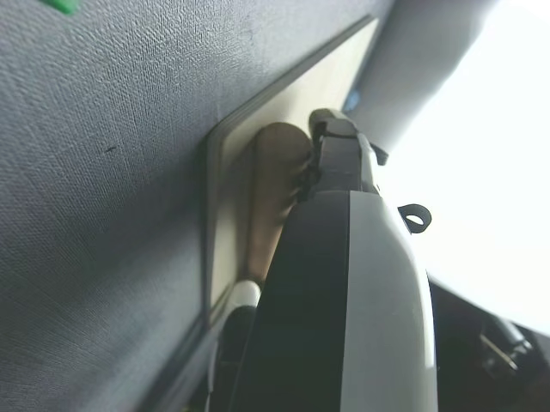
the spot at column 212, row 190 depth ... 14.4 cm
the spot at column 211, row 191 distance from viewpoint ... 14.5 cm
